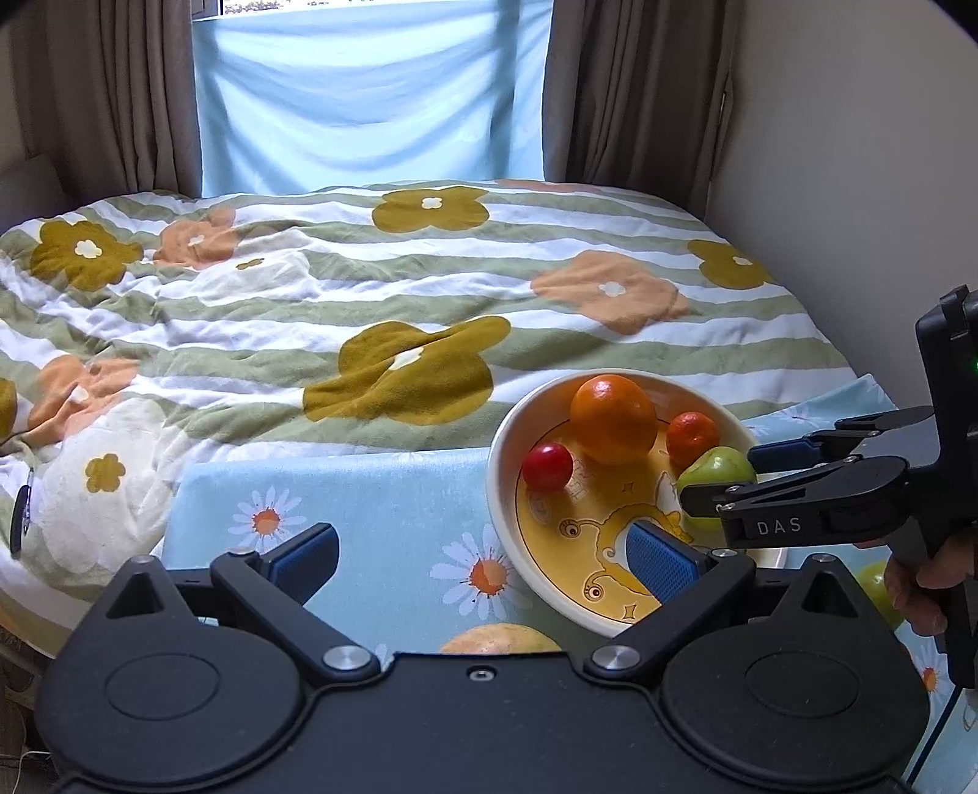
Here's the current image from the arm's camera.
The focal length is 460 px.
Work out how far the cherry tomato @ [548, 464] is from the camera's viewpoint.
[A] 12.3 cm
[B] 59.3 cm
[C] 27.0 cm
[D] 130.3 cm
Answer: C
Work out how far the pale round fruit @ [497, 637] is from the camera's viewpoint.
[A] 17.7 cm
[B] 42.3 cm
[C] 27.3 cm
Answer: A
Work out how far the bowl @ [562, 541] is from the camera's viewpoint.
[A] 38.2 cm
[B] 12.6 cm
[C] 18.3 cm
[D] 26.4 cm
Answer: D
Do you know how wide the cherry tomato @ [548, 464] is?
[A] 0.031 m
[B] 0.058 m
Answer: A
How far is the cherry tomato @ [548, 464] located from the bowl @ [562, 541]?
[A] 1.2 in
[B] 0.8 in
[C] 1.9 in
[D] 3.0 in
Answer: C
